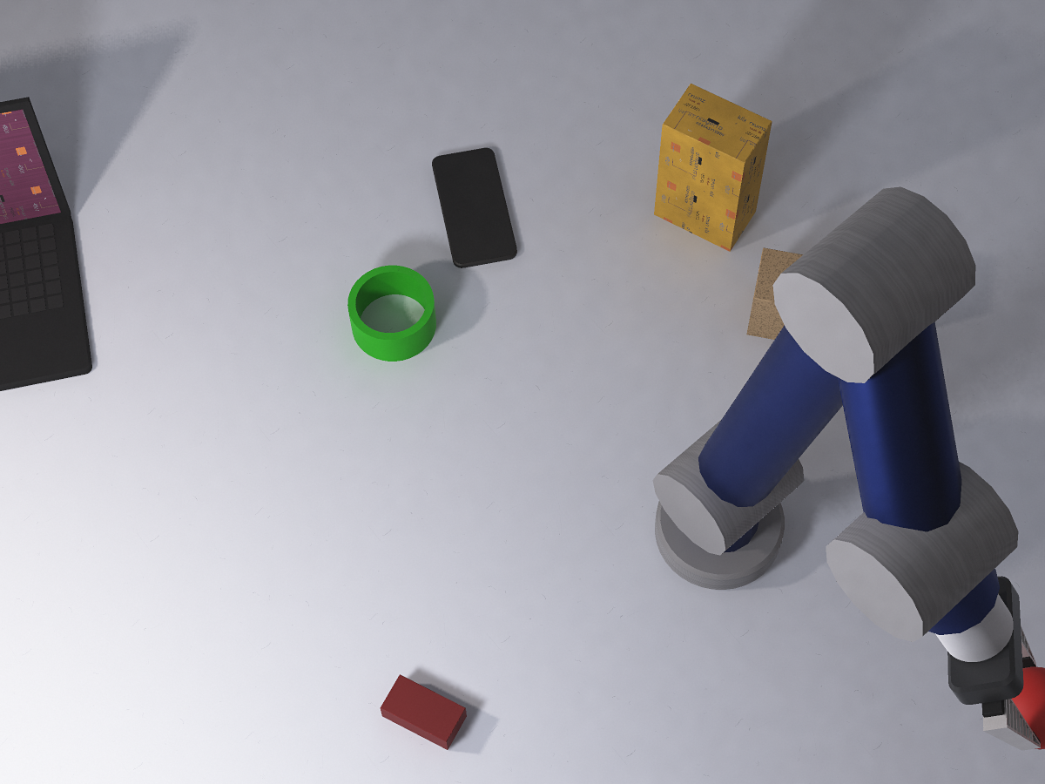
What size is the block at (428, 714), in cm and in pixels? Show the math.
Physical size ≈ 7.7 cm
Edge pixels: (388, 694), (458, 729)
Size in the image = √((458 - 388)² + (729 - 694)²) = 78 px
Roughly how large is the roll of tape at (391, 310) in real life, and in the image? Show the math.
Physical size ≈ 10.4 cm
Edge pixels: (384, 265), (400, 360)
Size in the image = √((400 - 384)² + (360 - 265)²) = 96 px
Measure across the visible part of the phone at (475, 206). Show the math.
Physical size ≈ 7.3 cm
Edge pixels: (442, 214), (505, 200)
Size in the image = √((505 - 442)² + (214 - 200)²) = 65 px
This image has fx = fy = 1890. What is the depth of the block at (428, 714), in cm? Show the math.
Depth = focal length · physical size / size in the image = 1890 · 7.7 / 78 = 186.6 cm
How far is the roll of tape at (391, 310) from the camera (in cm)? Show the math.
Depth = focal length · physical size / size in the image = 1890 · 10.4 / 96 = 204.8 cm
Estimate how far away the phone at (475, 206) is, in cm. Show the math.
Depth = focal length · physical size / size in the image = 1890 · 7.3 / 65 = 212.3 cm
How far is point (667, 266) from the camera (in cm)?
210.3
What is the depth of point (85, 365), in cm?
204.0
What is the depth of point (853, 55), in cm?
223.6
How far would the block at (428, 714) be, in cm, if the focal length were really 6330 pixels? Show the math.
Depth = focal length · physical size / size in the image = 6330 · 7.7 / 78 = 624.9 cm
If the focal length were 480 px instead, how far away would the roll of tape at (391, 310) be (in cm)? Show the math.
Depth = focal length · physical size / size in the image = 480 · 10.4 / 96 = 52.0 cm
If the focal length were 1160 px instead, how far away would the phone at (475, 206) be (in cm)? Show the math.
Depth = focal length · physical size / size in the image = 1160 · 7.3 / 65 = 130.3 cm
